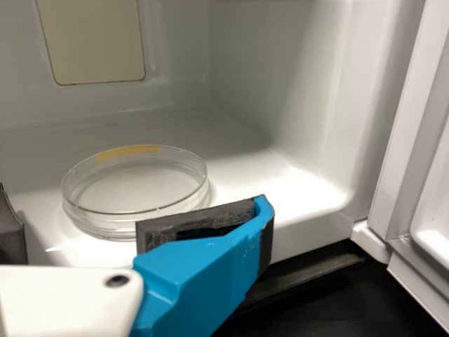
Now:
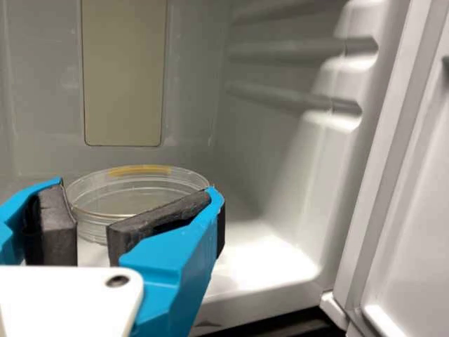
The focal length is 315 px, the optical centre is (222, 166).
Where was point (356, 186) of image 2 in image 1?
[399, 80]
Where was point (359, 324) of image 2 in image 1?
[406, 254]
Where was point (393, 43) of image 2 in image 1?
out of view
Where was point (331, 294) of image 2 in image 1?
[365, 223]
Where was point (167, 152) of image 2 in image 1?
[155, 87]
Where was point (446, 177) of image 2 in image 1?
out of view
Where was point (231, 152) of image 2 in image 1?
[229, 77]
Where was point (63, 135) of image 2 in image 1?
[29, 77]
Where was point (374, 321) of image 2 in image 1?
[433, 249]
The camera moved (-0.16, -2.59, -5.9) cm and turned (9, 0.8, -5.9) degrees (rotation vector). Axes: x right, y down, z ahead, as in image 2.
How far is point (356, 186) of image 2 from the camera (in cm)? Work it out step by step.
In image 1: (399, 80)
Lens distortion: small
Without the rotation = (399, 80) rotated by (-9, -0.8, 5.9) degrees = (394, 149)
Parallax in x = 394 - 356 = 38 px
Pixels from centre = 394 - 222 = 172 px
Depth = (focal length · move right - pixels from centre · move ahead) / parallax = (315 · (-0.16) - 172 · (-5.9)) / 38 = (-50.4 - (-1014.8)) / 38 = 964.4 / 38 = 25.4 cm
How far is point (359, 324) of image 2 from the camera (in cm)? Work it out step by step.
In image 1: (406, 254)
Lens distortion: small
Without the rotation = (406, 254) rotated by (-9, -0.8, 5.9) degrees = (399, 329)
Parallax in x = 399 - 359 = 40 px
Pixels from centre = 399 - 222 = 177 px
Depth = (focal length · move right - pixels from centre · move ahead) / parallax = (315 · (-0.16) - 177 · (-5.9)) / 40 = (-50.4 - (-1044.3)) / 40 = 993.9 / 40 = 24.8 cm
